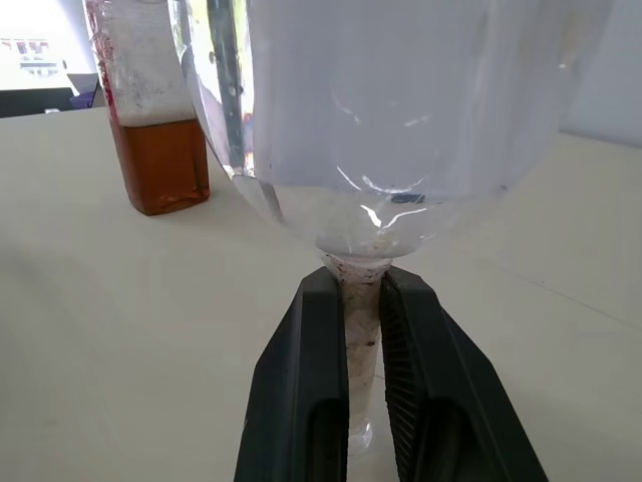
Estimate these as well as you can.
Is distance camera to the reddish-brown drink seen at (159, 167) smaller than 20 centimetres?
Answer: no
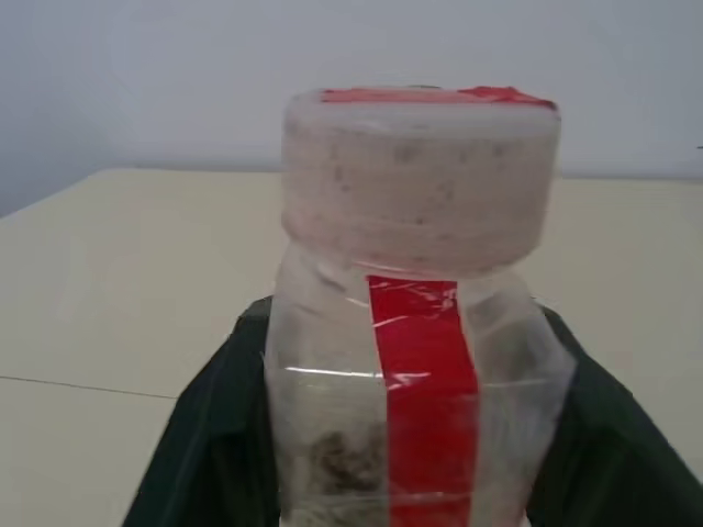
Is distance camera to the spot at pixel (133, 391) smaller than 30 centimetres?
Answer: yes
